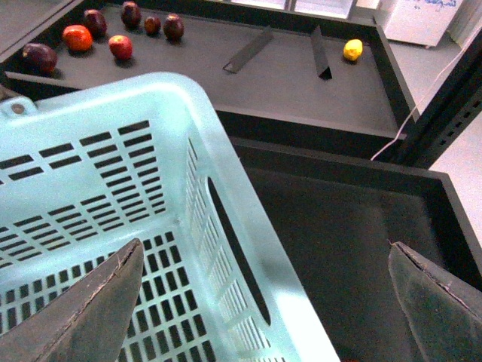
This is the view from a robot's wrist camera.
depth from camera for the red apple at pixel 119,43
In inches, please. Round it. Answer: It's 35 in away.
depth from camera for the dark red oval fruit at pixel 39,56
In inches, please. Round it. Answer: It's 31 in away.
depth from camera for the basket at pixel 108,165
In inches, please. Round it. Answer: It's 10 in away.
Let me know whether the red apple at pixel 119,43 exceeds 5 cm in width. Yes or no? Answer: yes
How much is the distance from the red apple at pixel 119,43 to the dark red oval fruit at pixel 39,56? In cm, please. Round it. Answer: Somewhere around 21 cm.
